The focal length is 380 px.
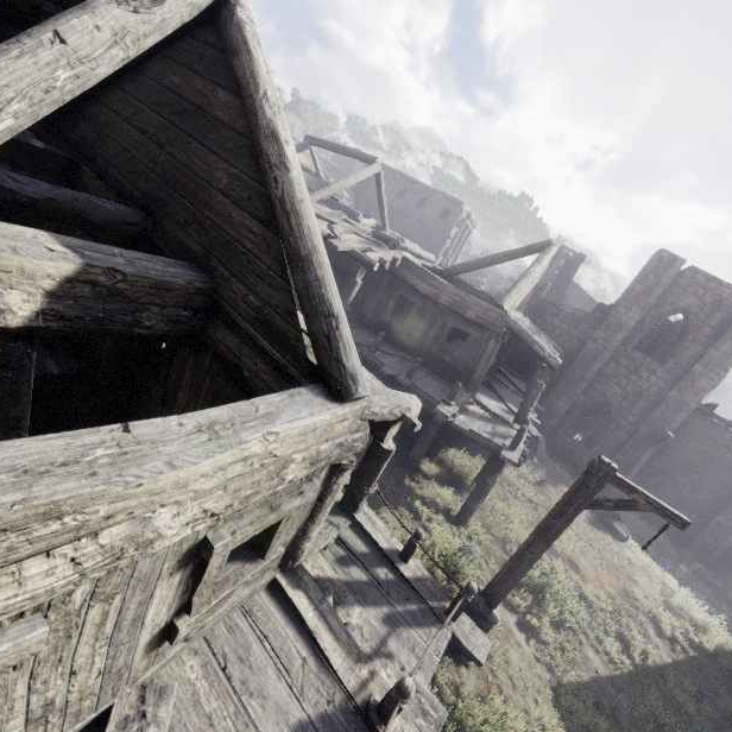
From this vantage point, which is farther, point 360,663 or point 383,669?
point 383,669

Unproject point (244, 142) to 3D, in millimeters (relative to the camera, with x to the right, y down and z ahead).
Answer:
(-1451, -2667, 4488)

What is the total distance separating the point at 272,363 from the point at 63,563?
2.76 metres

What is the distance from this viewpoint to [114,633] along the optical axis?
292cm

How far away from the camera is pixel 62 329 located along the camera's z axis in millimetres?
3686

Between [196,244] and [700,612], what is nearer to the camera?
[196,244]

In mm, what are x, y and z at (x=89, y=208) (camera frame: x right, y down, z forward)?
(-3490, -1991, 4774)

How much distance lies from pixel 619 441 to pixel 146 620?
24.5m

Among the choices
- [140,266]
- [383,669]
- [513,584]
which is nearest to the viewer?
[140,266]

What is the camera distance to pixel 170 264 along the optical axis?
4.54 m

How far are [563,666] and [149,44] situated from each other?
13.7 metres

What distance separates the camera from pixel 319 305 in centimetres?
385

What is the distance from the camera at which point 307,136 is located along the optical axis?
67.8 feet

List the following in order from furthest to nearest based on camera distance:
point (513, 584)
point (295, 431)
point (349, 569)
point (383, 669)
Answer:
point (513, 584), point (349, 569), point (383, 669), point (295, 431)

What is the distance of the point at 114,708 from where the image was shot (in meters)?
3.37

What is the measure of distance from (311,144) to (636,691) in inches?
989

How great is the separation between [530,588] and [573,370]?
1427 centimetres

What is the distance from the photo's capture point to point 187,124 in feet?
16.5

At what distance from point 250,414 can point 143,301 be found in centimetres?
227

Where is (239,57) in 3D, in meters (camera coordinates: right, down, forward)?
(-1.43, -3.48, 4.24)

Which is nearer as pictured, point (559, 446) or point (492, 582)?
point (492, 582)

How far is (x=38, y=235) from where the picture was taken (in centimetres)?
344

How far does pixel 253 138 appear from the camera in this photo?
13.9 ft
